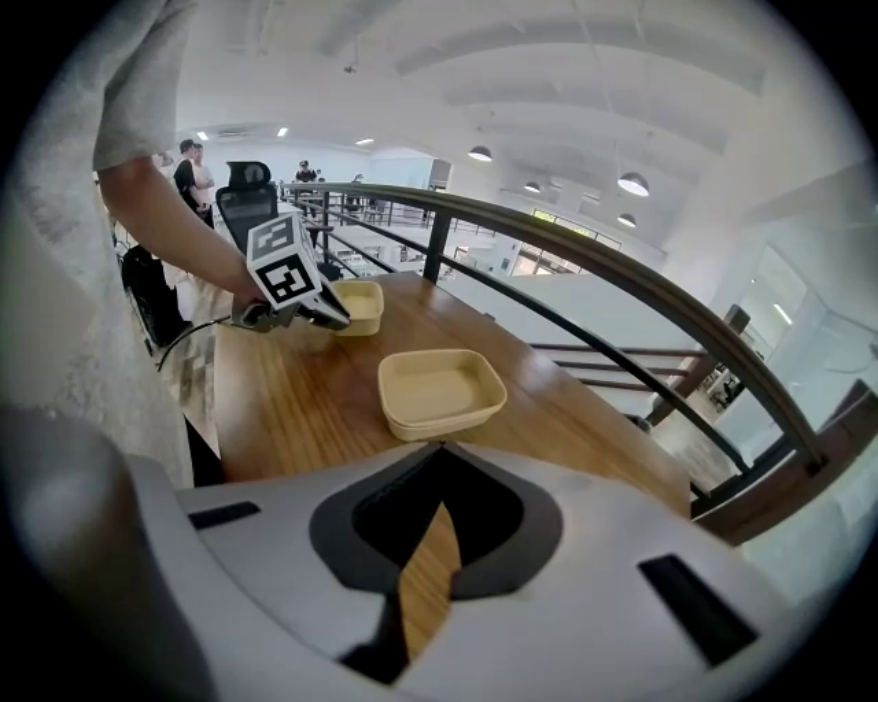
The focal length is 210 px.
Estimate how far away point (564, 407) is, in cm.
35.5
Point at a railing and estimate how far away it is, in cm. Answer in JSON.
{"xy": [598, 259], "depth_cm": 42.3}
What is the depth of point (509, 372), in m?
0.405
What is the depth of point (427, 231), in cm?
489.6
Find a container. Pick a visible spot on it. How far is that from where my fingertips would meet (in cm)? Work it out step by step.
Where the fingertips would meet: pixel (430, 439), depth ~ 10.7 cm
Container: pixel (443, 391), depth ~ 31.6 cm
Ahead = object depth - fingertip depth = 31.6 - 10.7 = 20.9 cm
Right of the fingertips ~ 0.8 cm
Down from the fingertips ~ 2.3 cm
Total distance = sqrt(ahead**2 + right**2 + down**2) = sqrt(20.9**2 + 0.8**2 + 2.3**2) = 21.0 cm
